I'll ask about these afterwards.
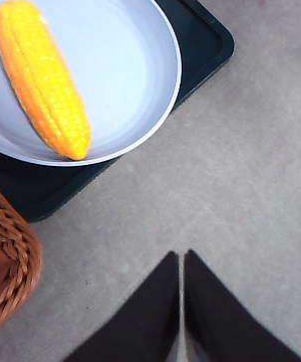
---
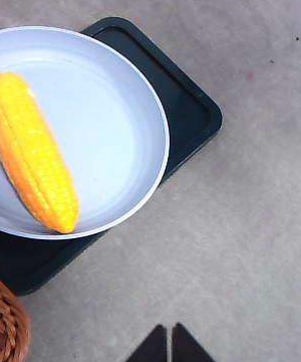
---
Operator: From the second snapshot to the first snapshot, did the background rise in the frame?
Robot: yes
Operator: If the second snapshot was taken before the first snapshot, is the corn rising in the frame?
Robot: yes
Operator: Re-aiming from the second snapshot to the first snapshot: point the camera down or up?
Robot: down
